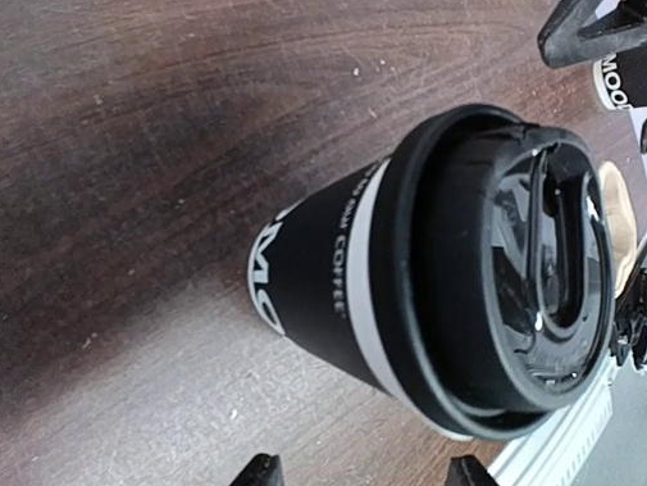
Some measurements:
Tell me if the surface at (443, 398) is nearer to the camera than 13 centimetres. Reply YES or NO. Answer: YES
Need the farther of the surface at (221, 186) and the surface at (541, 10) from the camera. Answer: the surface at (541, 10)
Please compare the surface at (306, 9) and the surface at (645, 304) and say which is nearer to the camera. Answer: the surface at (306, 9)
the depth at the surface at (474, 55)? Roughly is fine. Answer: 28 centimetres
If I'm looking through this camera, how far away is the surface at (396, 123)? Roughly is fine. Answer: 23 centimetres
